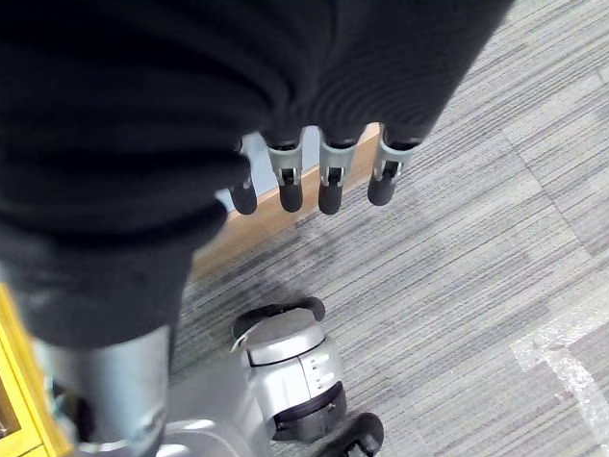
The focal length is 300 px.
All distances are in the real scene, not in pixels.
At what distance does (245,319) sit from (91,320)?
1.643ft

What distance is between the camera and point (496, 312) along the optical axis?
1.864 ft

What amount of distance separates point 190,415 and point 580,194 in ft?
2.42

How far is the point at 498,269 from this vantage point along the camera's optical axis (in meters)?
0.58

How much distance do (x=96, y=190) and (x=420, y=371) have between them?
0.63 metres

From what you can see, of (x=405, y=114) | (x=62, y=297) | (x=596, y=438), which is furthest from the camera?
(x=596, y=438)

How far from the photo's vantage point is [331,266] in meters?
0.59

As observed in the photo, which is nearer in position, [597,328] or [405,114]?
[405,114]

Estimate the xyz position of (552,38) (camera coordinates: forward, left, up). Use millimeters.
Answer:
(644, -499, 383)

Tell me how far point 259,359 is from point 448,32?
0.827 feet

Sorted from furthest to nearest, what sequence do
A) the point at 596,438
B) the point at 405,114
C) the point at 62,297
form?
the point at 596,438 → the point at 405,114 → the point at 62,297

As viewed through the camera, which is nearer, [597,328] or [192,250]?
[192,250]

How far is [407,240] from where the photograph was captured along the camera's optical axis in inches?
23.55

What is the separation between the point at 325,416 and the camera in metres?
0.26

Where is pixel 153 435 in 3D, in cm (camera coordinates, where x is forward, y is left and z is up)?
(10.1, 5.3, -7.3)

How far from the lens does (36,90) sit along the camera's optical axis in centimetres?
4.5

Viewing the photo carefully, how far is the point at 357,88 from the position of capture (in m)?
0.08

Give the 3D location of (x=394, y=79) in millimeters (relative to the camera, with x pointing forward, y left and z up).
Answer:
(78, -22, 37)

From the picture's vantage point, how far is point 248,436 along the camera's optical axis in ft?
0.62

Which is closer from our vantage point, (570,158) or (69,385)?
(69,385)

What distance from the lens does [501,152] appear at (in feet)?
2.02

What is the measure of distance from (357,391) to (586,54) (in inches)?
31.58

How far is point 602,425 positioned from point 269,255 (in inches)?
26.09
